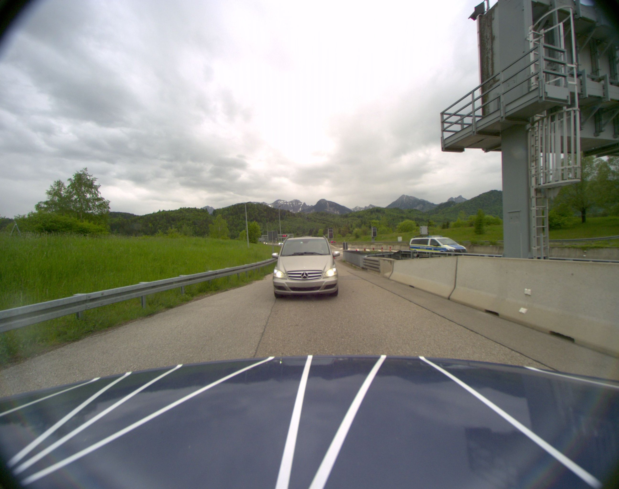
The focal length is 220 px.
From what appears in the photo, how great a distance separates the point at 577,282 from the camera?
10.4 feet

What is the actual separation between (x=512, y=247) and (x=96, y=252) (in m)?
15.3

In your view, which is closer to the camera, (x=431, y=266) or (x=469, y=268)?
(x=469, y=268)

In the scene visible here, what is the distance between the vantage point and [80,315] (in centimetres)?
393

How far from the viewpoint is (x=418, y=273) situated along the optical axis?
7295 millimetres

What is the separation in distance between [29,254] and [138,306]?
19.5 feet

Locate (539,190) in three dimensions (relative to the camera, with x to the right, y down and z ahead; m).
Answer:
(6.14, -1.53, 5.85)

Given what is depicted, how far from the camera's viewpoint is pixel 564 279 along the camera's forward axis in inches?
131

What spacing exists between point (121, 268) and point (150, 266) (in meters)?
1.21

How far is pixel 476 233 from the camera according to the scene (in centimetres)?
4714

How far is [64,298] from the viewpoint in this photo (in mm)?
5667

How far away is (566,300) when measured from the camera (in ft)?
10.8

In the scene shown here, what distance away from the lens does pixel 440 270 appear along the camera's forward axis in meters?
6.21

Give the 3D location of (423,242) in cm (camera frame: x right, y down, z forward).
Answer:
(1020, -41, 1960)

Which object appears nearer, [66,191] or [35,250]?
[35,250]

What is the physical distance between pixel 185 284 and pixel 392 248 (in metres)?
33.7

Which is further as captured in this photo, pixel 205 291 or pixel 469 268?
pixel 205 291

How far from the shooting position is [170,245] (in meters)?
15.7

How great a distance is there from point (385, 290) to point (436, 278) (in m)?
1.74

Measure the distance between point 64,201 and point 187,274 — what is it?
33.4 metres

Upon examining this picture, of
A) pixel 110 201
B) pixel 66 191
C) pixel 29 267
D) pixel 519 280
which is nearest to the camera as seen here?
pixel 519 280

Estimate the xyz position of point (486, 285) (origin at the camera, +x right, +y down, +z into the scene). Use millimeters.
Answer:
(3790, 835, 4696)

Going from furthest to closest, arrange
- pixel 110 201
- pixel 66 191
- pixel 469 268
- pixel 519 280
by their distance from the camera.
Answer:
pixel 110 201
pixel 66 191
pixel 469 268
pixel 519 280
